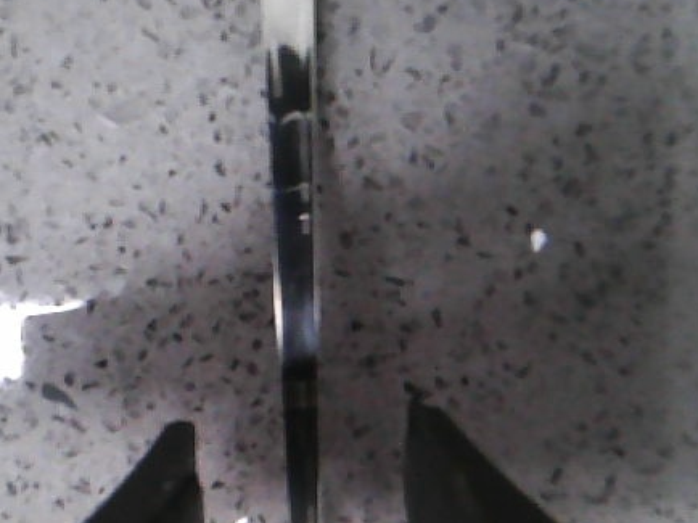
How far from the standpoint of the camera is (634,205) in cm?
13.8

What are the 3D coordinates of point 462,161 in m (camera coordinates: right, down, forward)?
(0.019, -0.017, 0.134)

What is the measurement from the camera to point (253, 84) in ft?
0.42

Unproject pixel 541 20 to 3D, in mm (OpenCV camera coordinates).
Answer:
(31, -39, 131)

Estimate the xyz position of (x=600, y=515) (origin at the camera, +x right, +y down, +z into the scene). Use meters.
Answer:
(0.045, 0.046, 0.148)

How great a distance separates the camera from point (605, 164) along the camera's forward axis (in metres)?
0.14

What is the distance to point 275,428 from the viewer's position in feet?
0.46

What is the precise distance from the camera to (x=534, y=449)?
0.473ft

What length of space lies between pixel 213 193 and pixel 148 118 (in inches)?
0.64

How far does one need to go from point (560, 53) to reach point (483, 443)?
0.07 metres

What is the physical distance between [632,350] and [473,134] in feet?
0.15

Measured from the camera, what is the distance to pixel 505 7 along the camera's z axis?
0.13 meters

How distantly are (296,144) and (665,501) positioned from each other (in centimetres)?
9.2

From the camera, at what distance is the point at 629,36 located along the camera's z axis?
0.13 meters

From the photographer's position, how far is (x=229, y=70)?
128 mm

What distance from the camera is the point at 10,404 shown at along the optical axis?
0.444 ft

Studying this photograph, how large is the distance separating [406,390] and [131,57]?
73mm

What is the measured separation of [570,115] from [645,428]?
0.06m
